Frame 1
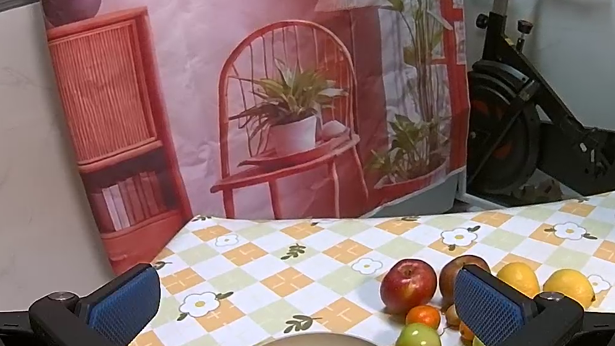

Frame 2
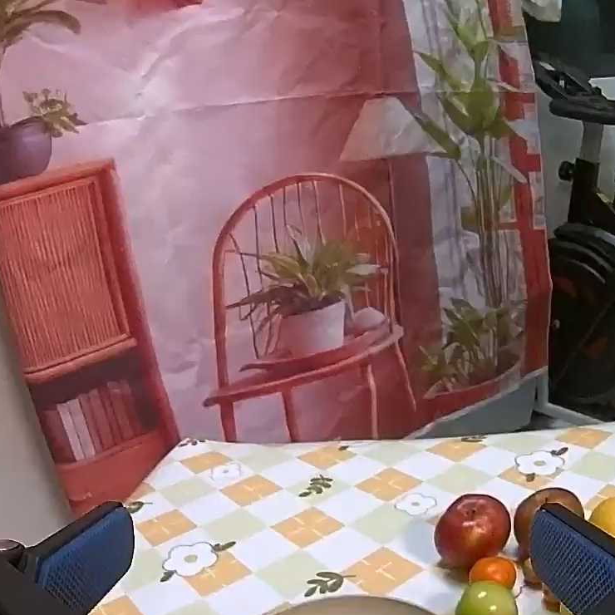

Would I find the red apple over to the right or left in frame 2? right
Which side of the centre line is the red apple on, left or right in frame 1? right
